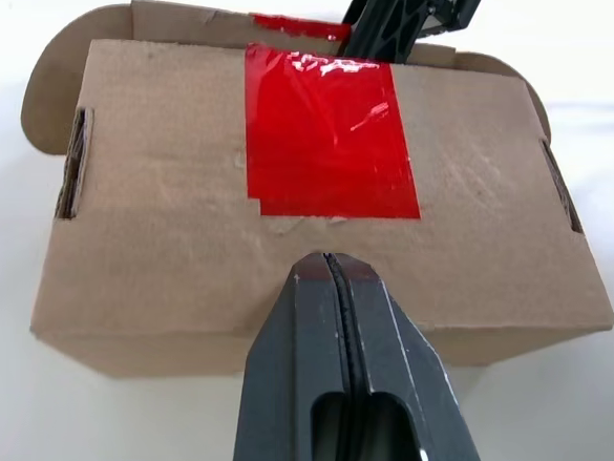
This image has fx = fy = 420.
**Question:** How big is the depth gap between the surface at (499,85) and the surface at (555,237), in centimetres?
**Answer:** 2.4 centimeters

**Question:** what depth is the surface at (534,153) at
Give it in centimetres.
**Answer:** 13.4 centimeters

**Question:** How much distance lies between the surface at (411,273) and the surface at (554,228), point to point, in centimetres?
**Answer:** 5.0 centimeters

**Question:** Identify whichever of the surface at (554,228) and the surface at (347,317) lies farther from the camera.
**Answer:** the surface at (554,228)

